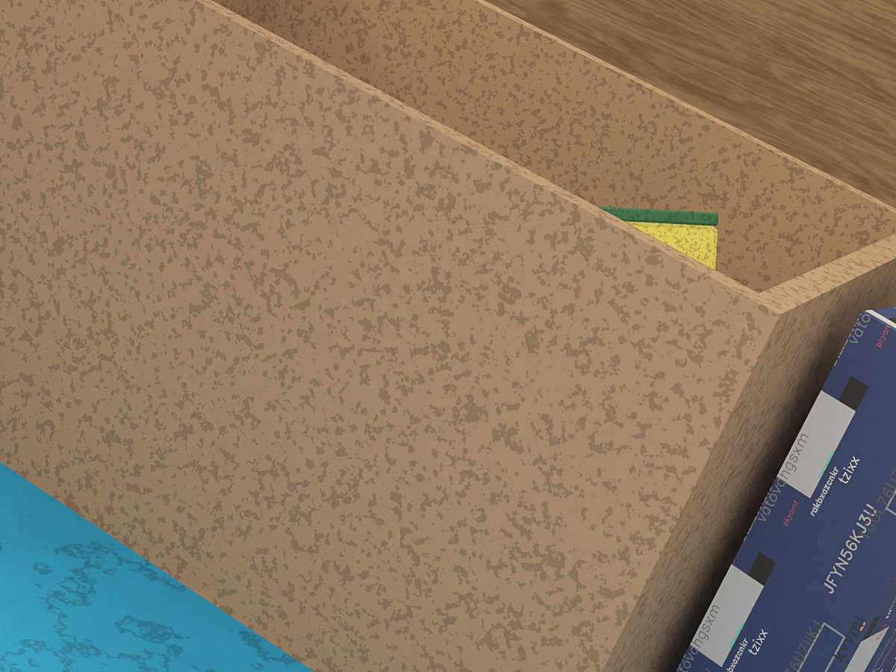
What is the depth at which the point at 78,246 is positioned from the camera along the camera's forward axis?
0.766 m

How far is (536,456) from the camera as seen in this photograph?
690 millimetres

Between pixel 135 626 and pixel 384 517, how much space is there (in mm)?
106

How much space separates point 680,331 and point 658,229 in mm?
182

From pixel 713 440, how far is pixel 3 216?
31.7 centimetres

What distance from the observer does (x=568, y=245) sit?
2.207 feet

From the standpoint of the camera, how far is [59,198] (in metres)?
0.767

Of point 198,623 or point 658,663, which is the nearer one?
point 198,623

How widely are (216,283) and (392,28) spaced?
0.313 m

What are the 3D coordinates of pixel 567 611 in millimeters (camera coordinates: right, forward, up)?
(44, 694, -103)

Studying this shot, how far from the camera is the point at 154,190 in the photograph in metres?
0.746

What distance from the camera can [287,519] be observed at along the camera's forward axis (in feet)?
2.432

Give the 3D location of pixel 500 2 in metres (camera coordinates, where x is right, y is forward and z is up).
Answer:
(0.120, 4.234, 0.758)

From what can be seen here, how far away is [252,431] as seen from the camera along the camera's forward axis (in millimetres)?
742

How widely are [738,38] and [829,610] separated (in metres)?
3.529

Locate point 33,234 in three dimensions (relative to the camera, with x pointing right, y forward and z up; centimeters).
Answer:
(-17.3, 77.5, 4.2)

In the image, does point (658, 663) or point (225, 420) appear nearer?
point (225, 420)

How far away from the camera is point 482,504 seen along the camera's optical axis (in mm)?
703

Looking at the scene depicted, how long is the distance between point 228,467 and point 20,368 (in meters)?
0.108

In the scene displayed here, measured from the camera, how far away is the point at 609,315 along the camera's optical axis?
26.37 inches
